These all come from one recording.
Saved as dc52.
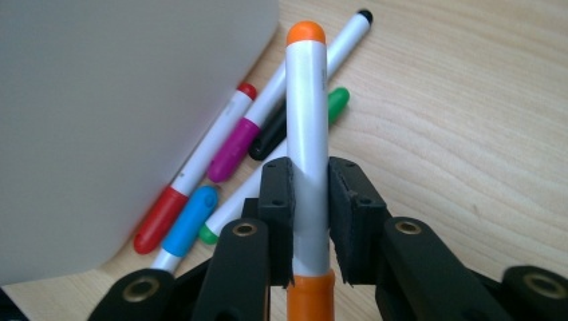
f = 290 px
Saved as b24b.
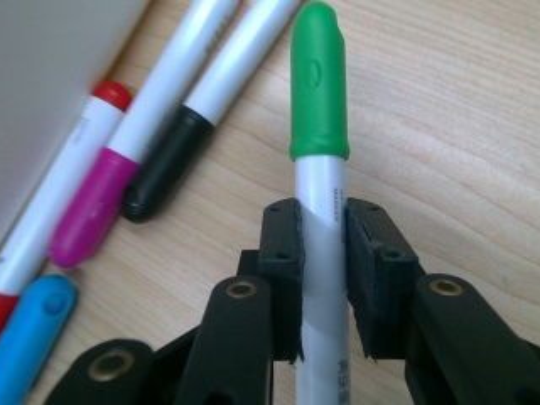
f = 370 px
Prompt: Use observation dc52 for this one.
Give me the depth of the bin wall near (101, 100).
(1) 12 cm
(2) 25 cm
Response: (1) 12 cm

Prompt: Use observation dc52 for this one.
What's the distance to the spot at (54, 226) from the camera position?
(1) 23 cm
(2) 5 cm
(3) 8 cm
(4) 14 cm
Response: (4) 14 cm

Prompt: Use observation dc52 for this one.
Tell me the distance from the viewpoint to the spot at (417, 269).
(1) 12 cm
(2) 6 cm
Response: (2) 6 cm

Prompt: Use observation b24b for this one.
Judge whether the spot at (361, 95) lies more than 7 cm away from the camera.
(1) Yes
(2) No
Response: (1) Yes

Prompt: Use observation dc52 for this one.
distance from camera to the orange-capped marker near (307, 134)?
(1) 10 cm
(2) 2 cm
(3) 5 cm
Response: (1) 10 cm

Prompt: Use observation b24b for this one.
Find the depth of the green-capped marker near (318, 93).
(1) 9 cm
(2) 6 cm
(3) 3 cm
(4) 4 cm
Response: (1) 9 cm

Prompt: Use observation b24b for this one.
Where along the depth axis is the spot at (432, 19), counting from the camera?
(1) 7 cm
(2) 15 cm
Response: (2) 15 cm

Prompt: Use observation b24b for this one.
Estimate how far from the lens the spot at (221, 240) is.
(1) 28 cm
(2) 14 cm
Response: (2) 14 cm

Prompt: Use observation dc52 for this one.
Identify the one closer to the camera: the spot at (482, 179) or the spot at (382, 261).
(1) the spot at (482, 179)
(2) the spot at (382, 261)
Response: (2) the spot at (382, 261)

